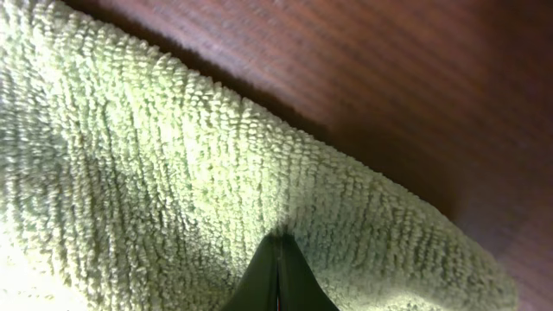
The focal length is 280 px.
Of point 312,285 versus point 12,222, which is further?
point 12,222

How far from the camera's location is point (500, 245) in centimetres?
9.0

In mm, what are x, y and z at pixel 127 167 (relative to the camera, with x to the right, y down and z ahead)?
(-49, 4, 93)

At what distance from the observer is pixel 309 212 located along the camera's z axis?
87 mm

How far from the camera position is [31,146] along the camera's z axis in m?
0.093

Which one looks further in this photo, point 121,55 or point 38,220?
point 38,220

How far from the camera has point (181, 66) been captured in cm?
8.0

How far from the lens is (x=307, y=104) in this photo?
0.080 meters

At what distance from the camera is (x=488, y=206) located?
8.5cm

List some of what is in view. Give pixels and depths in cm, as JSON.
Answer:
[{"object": "green cloth", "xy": [217, 199], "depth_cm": 9.1}]

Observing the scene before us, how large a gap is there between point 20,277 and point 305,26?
0.135 metres

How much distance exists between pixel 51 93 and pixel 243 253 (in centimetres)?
8.0

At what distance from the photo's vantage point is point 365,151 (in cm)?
8.3

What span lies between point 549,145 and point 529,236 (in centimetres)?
3.1

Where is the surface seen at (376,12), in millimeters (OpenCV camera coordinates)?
(25, -35, 69)

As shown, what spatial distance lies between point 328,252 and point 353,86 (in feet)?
0.173

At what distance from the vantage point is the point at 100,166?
0.094 metres
